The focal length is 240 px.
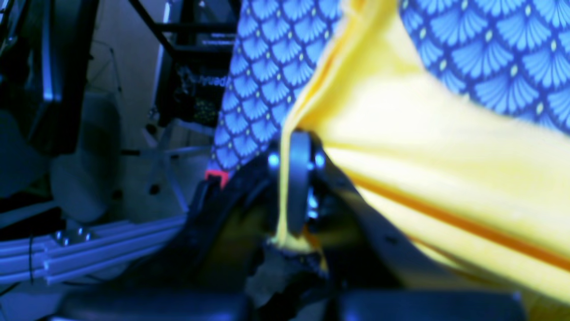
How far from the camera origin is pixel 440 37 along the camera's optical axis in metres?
0.166

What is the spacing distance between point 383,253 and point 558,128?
15.8 cm

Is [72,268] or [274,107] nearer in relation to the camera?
[274,107]

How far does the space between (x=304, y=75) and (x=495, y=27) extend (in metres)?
0.137

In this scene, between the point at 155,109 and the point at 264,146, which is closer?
the point at 264,146

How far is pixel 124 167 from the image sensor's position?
6.301 ft

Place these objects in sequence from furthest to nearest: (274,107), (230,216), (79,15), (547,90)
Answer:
(79,15), (274,107), (547,90), (230,216)

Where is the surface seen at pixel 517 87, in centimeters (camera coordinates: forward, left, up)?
(14.5, -13.9, 4.6)

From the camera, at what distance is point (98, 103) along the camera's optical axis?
3.062ft

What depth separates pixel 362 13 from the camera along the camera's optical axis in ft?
0.571

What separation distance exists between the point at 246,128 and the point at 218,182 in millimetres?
66

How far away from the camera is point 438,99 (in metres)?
0.159

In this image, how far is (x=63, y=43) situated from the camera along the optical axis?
0.349 metres

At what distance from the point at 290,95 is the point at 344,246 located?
180mm

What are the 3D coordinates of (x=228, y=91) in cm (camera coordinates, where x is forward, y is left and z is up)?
(26.7, 6.7, 7.9)

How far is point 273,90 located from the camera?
0.240 metres

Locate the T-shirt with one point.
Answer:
(423, 147)

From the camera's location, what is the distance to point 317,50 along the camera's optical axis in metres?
0.216
